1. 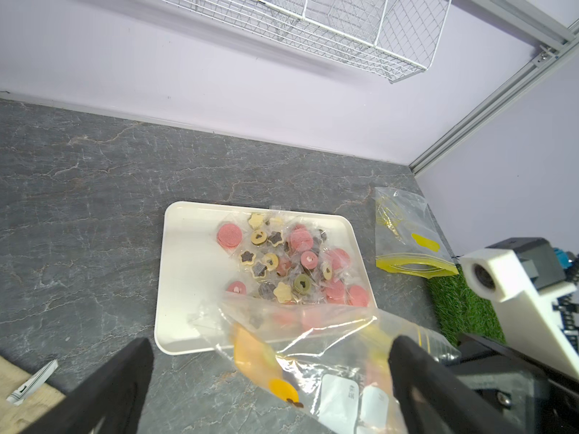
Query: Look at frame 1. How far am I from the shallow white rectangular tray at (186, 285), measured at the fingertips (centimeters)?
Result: 32 cm.
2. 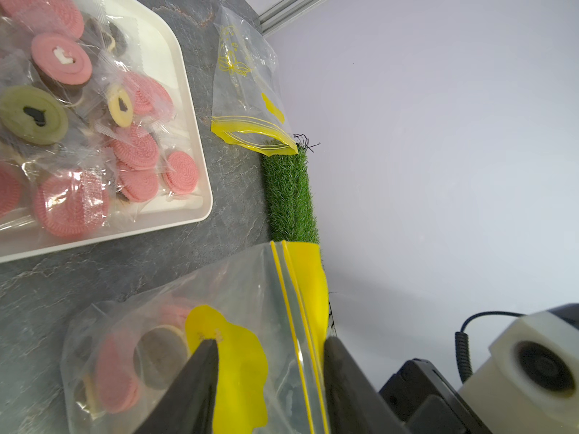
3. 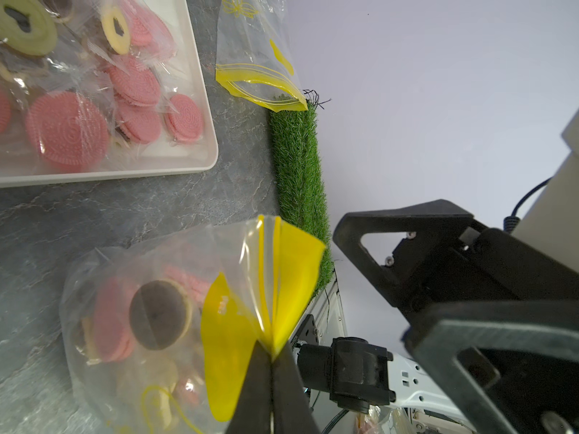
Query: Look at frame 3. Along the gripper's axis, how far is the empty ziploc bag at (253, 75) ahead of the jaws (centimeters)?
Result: 33 cm.
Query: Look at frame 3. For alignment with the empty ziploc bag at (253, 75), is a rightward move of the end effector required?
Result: No.
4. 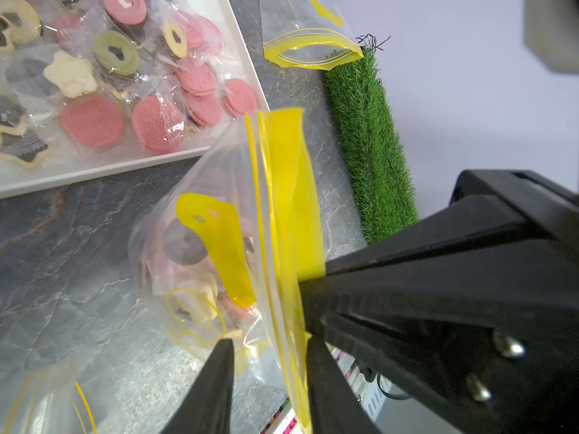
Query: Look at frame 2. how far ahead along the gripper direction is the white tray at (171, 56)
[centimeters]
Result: 29 cm.
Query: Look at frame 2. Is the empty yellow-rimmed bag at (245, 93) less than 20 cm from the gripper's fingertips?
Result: No.
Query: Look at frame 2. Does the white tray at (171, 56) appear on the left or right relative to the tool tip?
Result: Left.
